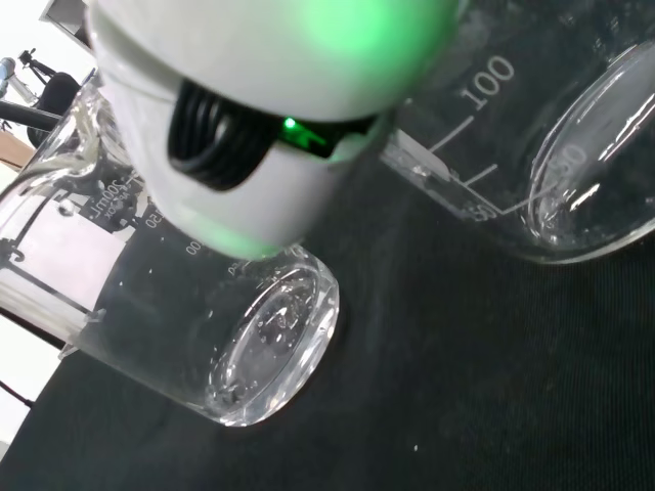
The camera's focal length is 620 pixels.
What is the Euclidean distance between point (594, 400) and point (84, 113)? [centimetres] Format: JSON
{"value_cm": 13.2}
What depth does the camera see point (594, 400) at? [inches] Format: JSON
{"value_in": 4.4}
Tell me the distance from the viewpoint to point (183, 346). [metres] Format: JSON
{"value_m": 0.201}
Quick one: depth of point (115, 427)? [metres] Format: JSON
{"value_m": 0.289}
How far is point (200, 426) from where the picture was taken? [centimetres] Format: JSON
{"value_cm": 22.4}
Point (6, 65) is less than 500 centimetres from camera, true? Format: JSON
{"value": true}
